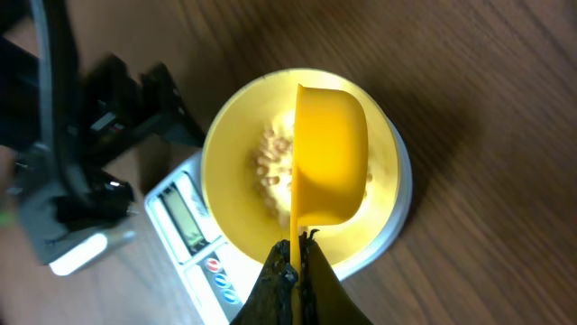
1. Can you tell how far pixel column 469, row 216 is from the camera? I need it in inches. No need to be exact. Just the number.
9
2. How far away does pixel column 482, row 155 sit from the point where this was shot? I need it in inches. No need to be exact. Just the number.
9
3. How far back from the lens is pixel column 253, row 106? I need it in inches. No need to be exact. Just the number.
8
4. What's the range from the camera to pixel column 35, row 166? I need it in inches. No need to be exact. Just the number.
7
